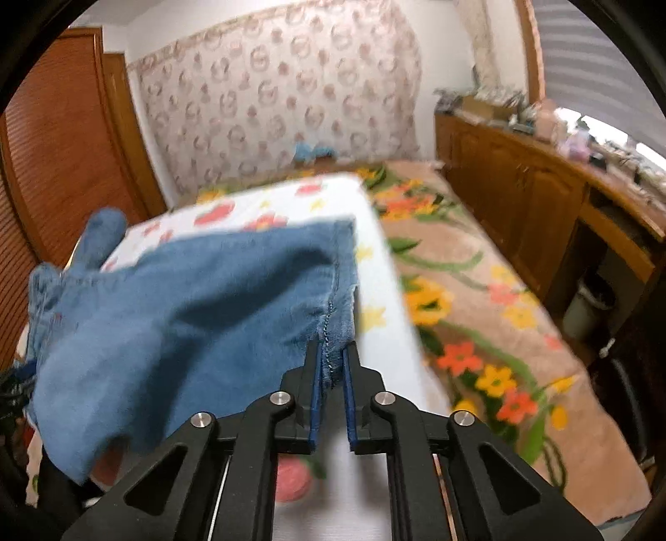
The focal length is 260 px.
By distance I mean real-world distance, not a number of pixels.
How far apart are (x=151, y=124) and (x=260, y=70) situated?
1.01m

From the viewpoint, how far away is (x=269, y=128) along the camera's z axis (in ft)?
5.61

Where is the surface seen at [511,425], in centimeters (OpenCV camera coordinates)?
(30.4, 23.0, 33.5)

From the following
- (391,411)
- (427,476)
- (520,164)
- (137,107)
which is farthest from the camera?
(137,107)

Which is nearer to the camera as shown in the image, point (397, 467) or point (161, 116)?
point (397, 467)

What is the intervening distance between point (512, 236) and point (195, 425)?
135.9 cm

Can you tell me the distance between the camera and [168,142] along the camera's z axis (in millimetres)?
1650

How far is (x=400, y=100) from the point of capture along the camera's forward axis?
160.1cm

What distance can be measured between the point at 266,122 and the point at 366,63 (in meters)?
0.89

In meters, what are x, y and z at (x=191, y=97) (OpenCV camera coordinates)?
(-1.095, -1.496, 1.441)

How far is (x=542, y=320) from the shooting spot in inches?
19.09

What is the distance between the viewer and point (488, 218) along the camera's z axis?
4.024ft

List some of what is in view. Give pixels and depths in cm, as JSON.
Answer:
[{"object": "wooden cabinet", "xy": [520, 196], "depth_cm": 93.3}, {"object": "flowered rug", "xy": [478, 300], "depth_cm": 55.9}]

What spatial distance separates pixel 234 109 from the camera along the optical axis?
5.165 feet

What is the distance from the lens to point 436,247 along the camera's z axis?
28.74 inches

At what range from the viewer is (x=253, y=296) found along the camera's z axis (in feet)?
0.54

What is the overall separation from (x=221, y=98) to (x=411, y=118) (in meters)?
1.47

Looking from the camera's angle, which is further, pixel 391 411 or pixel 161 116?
pixel 161 116
